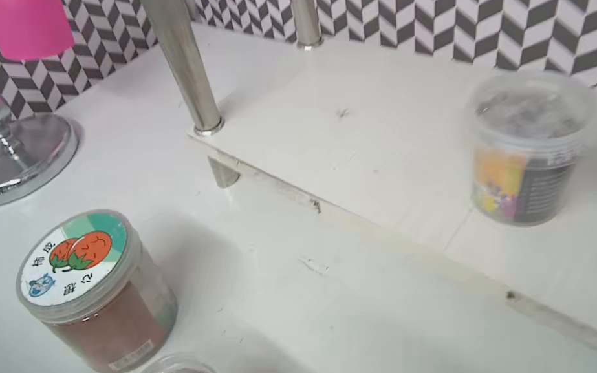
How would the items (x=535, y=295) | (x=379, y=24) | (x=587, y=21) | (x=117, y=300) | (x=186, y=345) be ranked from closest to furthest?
(x=535, y=295)
(x=117, y=300)
(x=186, y=345)
(x=587, y=21)
(x=379, y=24)

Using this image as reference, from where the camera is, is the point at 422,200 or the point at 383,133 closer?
the point at 422,200

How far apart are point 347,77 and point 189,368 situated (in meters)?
0.274

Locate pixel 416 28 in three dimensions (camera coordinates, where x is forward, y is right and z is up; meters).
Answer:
(0.506, 0.135, 0.169)

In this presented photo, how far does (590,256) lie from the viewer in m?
0.252

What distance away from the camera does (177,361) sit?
250mm

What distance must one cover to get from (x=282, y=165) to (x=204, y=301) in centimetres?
12.1

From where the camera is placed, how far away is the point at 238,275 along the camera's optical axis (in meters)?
0.359

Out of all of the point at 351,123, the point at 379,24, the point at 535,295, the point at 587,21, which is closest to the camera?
the point at 535,295

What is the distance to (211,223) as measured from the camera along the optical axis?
40.3cm

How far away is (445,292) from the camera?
0.321 metres

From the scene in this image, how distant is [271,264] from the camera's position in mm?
360

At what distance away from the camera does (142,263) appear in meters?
0.302

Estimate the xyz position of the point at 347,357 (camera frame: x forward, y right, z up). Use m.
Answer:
(0.300, 0.032, -0.109)

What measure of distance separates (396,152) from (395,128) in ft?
0.084

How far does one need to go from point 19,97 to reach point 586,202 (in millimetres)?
672

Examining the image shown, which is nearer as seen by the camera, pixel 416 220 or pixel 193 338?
pixel 416 220

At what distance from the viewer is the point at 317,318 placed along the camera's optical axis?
32.1 cm

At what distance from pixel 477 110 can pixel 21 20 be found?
451mm

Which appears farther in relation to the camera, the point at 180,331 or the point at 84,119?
the point at 84,119

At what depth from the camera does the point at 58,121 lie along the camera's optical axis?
0.542 meters

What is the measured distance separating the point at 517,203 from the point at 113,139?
1.481ft

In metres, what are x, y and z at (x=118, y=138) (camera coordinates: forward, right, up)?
(0.529, -0.226, 0.056)
